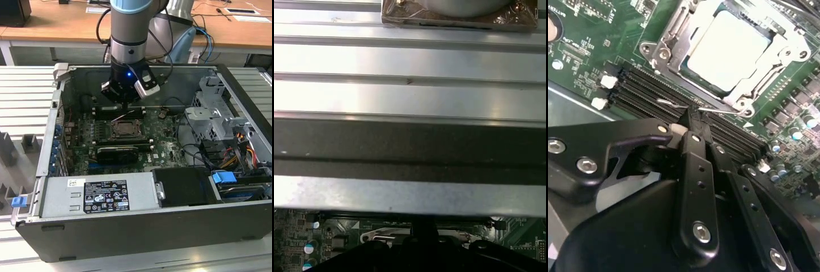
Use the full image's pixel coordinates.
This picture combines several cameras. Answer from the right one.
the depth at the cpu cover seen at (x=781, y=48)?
Approximately 0.15 meters

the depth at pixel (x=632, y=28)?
Approximately 0.15 meters

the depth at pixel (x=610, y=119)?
Approximately 0.19 meters

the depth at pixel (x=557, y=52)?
Approximately 0.16 meters

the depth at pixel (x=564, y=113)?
Approximately 0.17 meters

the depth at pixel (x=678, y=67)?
Approximately 0.16 meters

